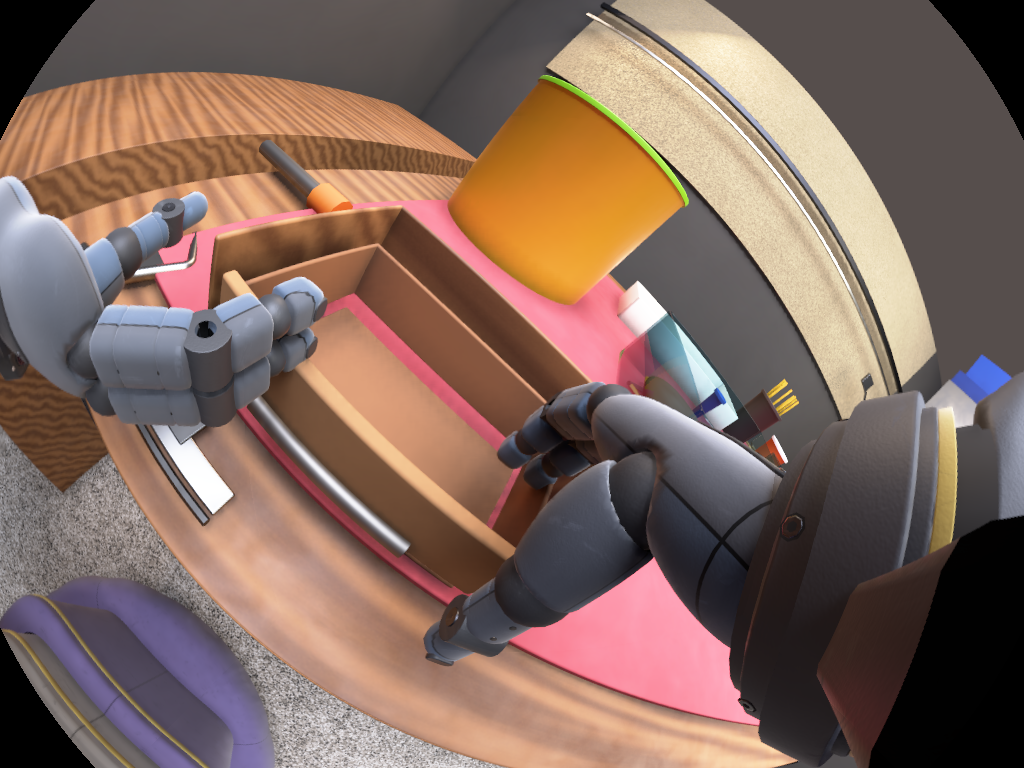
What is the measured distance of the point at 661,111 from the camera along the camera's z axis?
3.620 ft

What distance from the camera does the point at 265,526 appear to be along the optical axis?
0.429 ft

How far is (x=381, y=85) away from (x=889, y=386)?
10.599 ft

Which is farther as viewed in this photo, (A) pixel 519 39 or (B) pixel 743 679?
(A) pixel 519 39

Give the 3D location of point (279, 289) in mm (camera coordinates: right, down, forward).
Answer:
(-73, -30, 88)

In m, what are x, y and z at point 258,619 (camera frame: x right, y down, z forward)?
(-0.117, 0.109, 0.100)

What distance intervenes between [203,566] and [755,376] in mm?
2082

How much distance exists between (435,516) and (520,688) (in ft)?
0.48

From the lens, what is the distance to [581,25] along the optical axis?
0.98 m

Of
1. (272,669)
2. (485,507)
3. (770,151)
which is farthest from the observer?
(770,151)

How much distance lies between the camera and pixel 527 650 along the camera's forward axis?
0.547 ft

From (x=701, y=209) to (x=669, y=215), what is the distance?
1.20 m

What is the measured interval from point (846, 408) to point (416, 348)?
2375 millimetres

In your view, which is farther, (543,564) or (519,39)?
(519,39)

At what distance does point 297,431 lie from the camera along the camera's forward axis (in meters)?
0.13

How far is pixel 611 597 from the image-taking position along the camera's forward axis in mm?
234

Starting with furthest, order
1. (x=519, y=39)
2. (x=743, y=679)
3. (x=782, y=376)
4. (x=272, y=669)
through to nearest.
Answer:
(x=782, y=376) → (x=519, y=39) → (x=272, y=669) → (x=743, y=679)

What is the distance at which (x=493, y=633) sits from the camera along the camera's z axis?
0.258 feet

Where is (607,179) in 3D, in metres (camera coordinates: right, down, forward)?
(0.123, -0.263, 0.373)

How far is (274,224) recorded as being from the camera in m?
0.13

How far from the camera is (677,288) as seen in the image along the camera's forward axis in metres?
1.51

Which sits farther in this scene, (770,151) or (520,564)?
(770,151)

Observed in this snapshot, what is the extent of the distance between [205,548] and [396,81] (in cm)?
185.9
